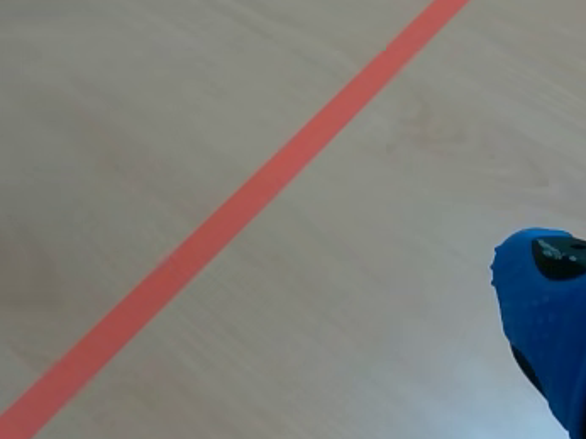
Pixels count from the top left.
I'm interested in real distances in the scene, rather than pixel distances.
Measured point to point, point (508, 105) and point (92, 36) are 29.1 cm apart.
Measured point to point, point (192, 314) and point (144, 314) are 2.5 cm apart.
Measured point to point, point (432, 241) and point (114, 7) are 29.3 cm apart.
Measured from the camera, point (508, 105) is 43.1 cm away.
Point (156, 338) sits 34.2 cm from the camera.
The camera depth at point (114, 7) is 48.9 cm.
